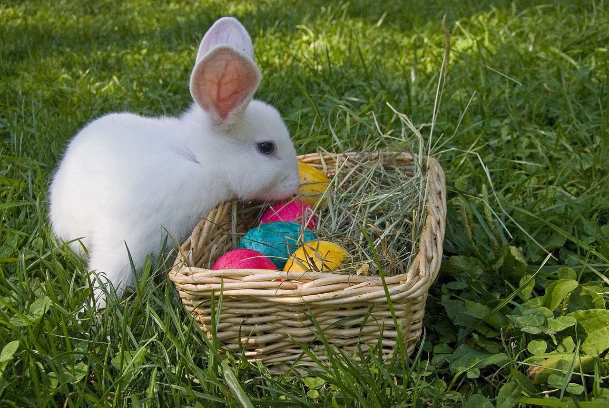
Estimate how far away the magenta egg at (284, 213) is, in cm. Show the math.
Edge pixels: (261, 217), (316, 223)
Actual span ~ 4.1 cm
Apparent span = sqrt((316 - 261)**2 + (223 - 217)**2) = 55 px
Focal length ~ 1390 px
Depth = focal length * actual span / apparent span = 1390 * 4.1 / 55 = 103.6 cm
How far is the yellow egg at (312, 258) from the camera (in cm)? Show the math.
Edge pixels: (290, 256), (349, 256)
Actual span ~ 4.0 cm
Apparent span = 349 - 290 = 59 px
Depth = focal length * actual span / apparent span = 1390 * 4.0 / 59 = 94.2 cm
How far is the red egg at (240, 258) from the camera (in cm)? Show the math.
Edge pixels: (212, 267), (277, 267)
Actual span ~ 4.4 cm
Apparent span = 277 - 212 = 65 px
Depth = focal length * actual span / apparent span = 1390 * 4.4 / 65 = 94.1 cm
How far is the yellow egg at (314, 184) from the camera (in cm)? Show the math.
Edge pixels: (312, 165), (312, 207)
Actual span ~ 3.1 cm
Apparent span = 207 - 165 = 42 px
Depth = focal length * actual span / apparent span = 1390 * 3.1 / 42 = 102.6 cm
